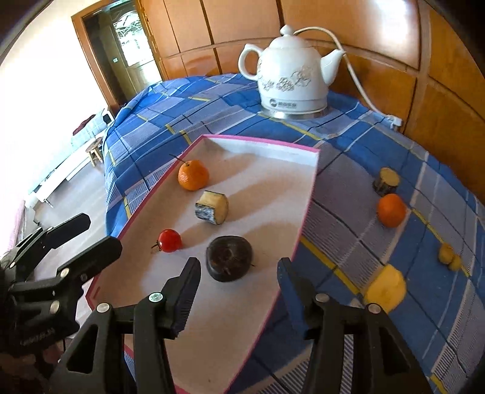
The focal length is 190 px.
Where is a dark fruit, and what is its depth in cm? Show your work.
Location: (229, 253)
Endpoints: (206, 258), (252, 258)
Size in pixels = 252 − 206 = 46 px
Physical size ≈ 4.1 cm
Distance = focal length × physical size / size in pixels = 190 × 4.1 / 46 = 16.9 cm
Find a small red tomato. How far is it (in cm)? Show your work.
Location: (169, 242)
Endpoints: (164, 229), (173, 251)
Size in pixels = √((173 − 164)² + (251 − 229)²) = 24 px
Physical size ≈ 2.5 cm
Distance = focal length × physical size / size in pixels = 190 × 2.5 / 24 = 19.8 cm
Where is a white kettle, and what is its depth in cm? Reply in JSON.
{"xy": [293, 77], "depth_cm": 25.5}
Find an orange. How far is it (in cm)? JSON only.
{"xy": [192, 173], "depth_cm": 22.8}
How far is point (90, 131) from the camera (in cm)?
141.4
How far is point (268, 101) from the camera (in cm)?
32.8
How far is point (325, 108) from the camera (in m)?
0.324
